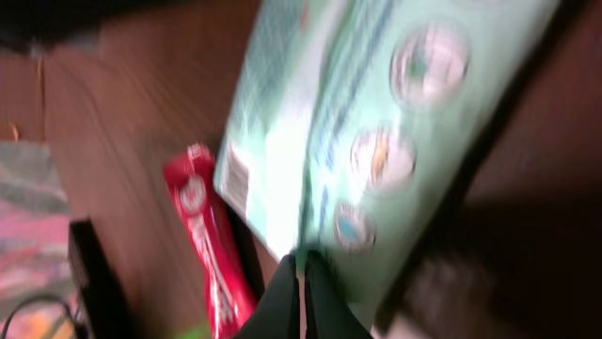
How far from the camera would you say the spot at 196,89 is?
16.5 cm

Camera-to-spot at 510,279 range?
6.9 cm

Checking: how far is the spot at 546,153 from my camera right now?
6.3 cm

